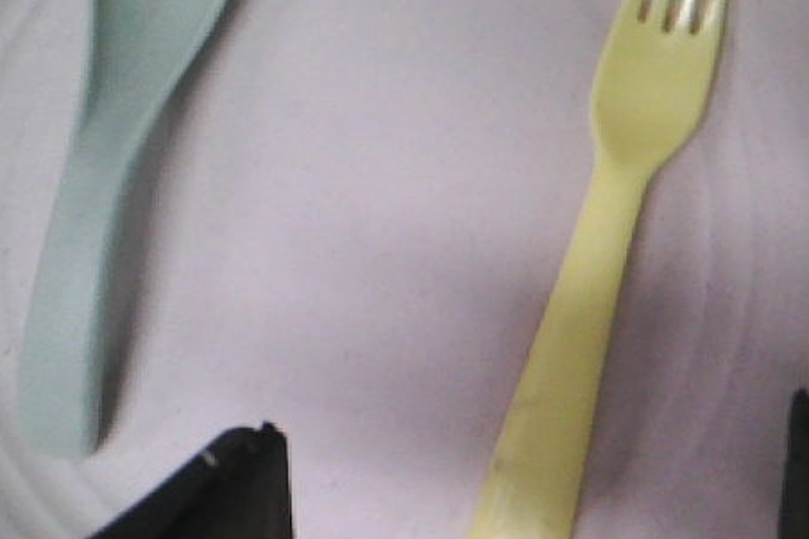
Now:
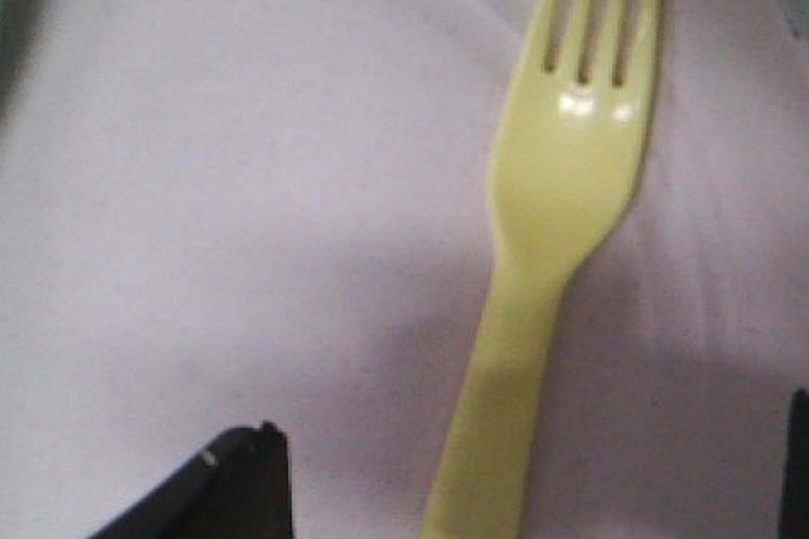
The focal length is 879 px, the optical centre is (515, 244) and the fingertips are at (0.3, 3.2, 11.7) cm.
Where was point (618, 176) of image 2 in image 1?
[692, 96]
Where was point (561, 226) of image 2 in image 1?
[645, 133]
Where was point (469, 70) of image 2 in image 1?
[579, 20]
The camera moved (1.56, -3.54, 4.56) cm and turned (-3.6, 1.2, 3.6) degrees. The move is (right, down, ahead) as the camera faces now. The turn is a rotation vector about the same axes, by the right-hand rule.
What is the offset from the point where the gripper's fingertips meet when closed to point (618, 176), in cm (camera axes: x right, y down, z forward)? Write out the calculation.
Same point in image 1: (692, 96)
Lens distortion: small
Corrected for the turn = (692, 96) rotated by (3.6, -1.2, -3.6) degrees = (664, 29)
Shift in y = 29 - 176 = -147 px
Pixels from centre = 29 - 244 = -215 px
Depth = (focal length * move down - pixels from centre * move ahead) / shift = (879 * (-3.54) - (-215) * 4.56) / (-147) = (-3111.66 - (-980.4)) / (-147) = -2131.26 / (-147) = 14.5 cm
Right of the camera = (x - centre x) * depth / focal length = (618 - 515) * 14.5 / 879 = 1.7 cm
Down from the camera = (y - centre y) * depth / focal length = (176 - 244) * 14.5 / 879 = -1.1 cm
From the fingertips = (right, down, depth) - fingertips = (1.7, -1.1, 14.5) - (0.3, 3.2, 11.7) = (1.4, -4.3, 2.8) cm
Between the fingers? no
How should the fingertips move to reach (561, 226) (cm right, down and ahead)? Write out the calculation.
Same point in image 1: (645, 133)
Lens distortion: small
Corrected for the turn = (645, 133) rotated by (3.6, -1.2, -3.6) degrees = (618, 69)
Shift in y = 69 - 226 = -157 px
Pixels from centre = 69 - 244 = -175 px
Depth = (focal length * move down - pixels from centre * move ahead) / shift = (879 * (-3.54) - (-175) * 4.56) / (-157) = (-3111.66 - (-798)) / (-157) = -2313.66 / (-157) = 14.7 cm
Right of the camera = (x - centre x) * depth / focal length = (561 - 515) * 14.7 / 879 = 0.8 cm
Down from the camera = (y - centre y) * depth / focal length = (226 - 244) * 14.7 / 879 = -0.3 cm
From the fingertips = (right, down, depth) - fingertips = (0.8, -0.3, 14.7) - (0.3, 3.2, 11.7) = (0.5, -3.5, 3.0) cm
Between the fingers? no
